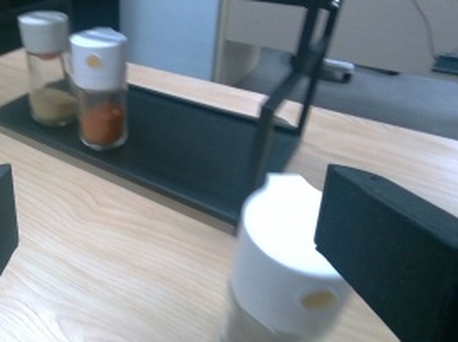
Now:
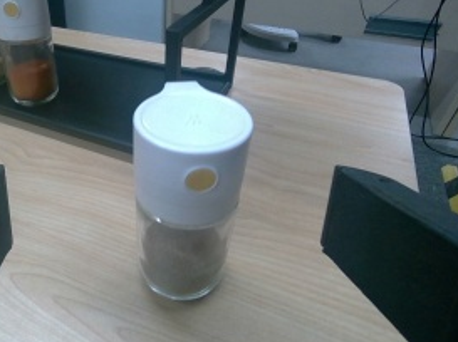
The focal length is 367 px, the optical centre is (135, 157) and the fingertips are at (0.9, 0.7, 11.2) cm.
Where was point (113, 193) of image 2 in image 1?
[185, 255]
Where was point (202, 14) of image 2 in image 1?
[290, 84]
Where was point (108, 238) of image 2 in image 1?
[182, 308]
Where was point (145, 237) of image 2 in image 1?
[232, 324]
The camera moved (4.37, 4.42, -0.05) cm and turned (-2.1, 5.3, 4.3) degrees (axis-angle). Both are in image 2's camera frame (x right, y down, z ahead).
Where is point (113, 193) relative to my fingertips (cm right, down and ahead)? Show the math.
In image 1: (185, 255)
Lens distortion: small
Without the rotation = (185, 255) rotated by (2.1, -5.3, -4.3) degrees = (157, 237)
Parallax in x = 157 - 113 = 44 px
Pixels from centre = 157 - 135 = 22 px
Depth = (focal length × move right - pixels from centre × move ahead) / parallax = (367 × 4.37 - 22 × (-0.05)) / 44 = (1603.79 - (-1.1)) / 44 = 1604.89 / 44 = 36.5 cm
Right of the camera = (x - centre x) × depth / focal length = (113 - 135) × 36.5 / 367 = -2.2 cm
Down from the camera = (y - centre y) × depth / focal length = (193 - 157) × 36.5 / 367 = 3.6 cm
From the fingertips = (right, down, depth) - fingertips = (-2.2, 3.6, 36.5) - (0.9, 0.7, 11.2) = (-3.1, 2.9, 25.3) cm
Is that point where the fingertips would close? no
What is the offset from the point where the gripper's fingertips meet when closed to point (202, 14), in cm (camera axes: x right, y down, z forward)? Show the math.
In image 1: (290, 84)
Lens distortion: small
Without the rotation = (290, 84) rotated by (2.1, -5.3, -4.3) degrees = (246, 63)
Parallax in y = 63 - 14 = 49 px
Pixels from centre = 63 - 157 = -94 px
Depth = (focal length × move down - pixels from centre × move ahead) / parallax = (367 × 4.42 - (-94) × (-0.05)) / 49 = (1622.14 - 4.7) / 49 = 1617.44 / 49 = 33.0 cm
Right of the camera = (x - centre x) × depth / focal length = (202 - 135) × 33.0 / 367 = 6.0 cm
Down from the camera = (y - centre y) × depth / focal length = (14 - 157) × 33.0 / 367 = -12.9 cm
From the fingertips = (right, down, depth) - fingertips = (6.0, -12.9, 33.0) - (0.9, 0.7, 11.2) = (5.1, -13.6, 21.8) cm
Is that point where the fingertips would close? no
